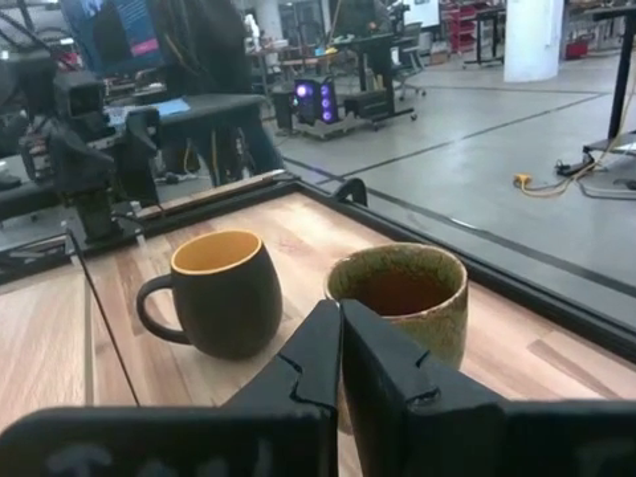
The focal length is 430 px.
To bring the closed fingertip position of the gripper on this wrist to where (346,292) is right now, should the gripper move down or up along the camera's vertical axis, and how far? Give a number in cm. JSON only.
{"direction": "down", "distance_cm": 2.3}

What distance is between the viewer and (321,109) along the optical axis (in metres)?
5.175

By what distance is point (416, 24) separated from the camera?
586.7 centimetres

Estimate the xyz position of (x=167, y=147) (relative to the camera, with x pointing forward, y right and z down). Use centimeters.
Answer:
(110.0, -39.3, -23.6)

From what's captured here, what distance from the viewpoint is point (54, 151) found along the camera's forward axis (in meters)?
0.494

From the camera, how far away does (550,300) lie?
425 mm

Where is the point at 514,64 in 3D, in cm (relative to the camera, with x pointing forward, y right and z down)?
(581.5, 259.7, -230.7)

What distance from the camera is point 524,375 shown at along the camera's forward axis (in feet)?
1.184

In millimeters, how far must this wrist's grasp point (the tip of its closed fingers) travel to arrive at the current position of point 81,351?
176

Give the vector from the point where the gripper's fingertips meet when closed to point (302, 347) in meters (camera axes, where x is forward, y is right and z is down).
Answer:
(-0.034, -0.007, 0.000)

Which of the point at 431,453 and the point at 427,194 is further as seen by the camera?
the point at 427,194

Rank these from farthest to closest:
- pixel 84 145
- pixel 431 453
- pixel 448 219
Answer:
pixel 448 219
pixel 84 145
pixel 431 453

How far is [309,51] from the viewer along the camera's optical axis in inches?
220.69

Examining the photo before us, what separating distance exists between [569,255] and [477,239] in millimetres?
462

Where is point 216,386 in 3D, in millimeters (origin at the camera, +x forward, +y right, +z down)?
(392, -94, 137)

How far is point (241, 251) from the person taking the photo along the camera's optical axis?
0.433m

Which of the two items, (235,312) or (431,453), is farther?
(235,312)

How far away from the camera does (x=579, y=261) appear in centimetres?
216.4

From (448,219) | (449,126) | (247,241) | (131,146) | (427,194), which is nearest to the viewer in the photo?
(247,241)

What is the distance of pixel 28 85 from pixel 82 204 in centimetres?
20.6

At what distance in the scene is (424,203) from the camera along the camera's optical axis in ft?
10.162

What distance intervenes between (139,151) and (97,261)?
23.4cm

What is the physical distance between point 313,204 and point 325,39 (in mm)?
5349

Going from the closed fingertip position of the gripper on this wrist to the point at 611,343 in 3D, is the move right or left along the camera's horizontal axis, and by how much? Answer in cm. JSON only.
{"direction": "right", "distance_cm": 24.4}

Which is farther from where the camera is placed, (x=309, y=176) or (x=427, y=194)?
(x=309, y=176)

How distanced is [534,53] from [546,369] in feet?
21.155

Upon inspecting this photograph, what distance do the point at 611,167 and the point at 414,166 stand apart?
143.8cm
